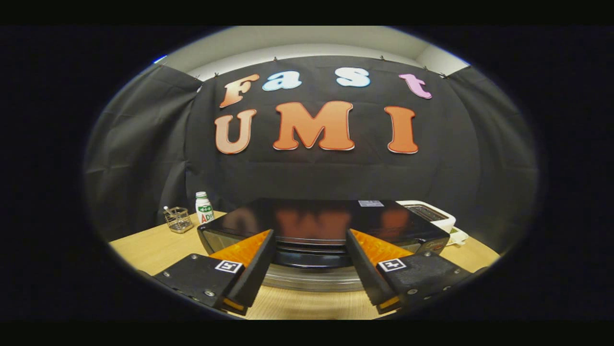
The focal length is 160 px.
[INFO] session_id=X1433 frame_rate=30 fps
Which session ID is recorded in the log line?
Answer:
X1433
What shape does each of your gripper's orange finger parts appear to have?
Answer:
Each orange finger part looks roughly triangular, tapering to a point at the top.
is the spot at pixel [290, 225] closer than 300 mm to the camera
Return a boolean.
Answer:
true
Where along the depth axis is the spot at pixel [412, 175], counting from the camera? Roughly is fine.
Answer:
around 648 mm
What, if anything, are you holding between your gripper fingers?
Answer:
Nothing, the gripper is open and empty.
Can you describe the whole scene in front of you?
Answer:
A wooden table holds a dark, shiny box-shaped appliance, with a bottle and a small clear item to its left and a white object to its right. Behind it hangs a black cloth with large colourful letters, and two gripper fingers reach in from the bottom of the view.
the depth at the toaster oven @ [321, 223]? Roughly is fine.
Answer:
around 210 mm
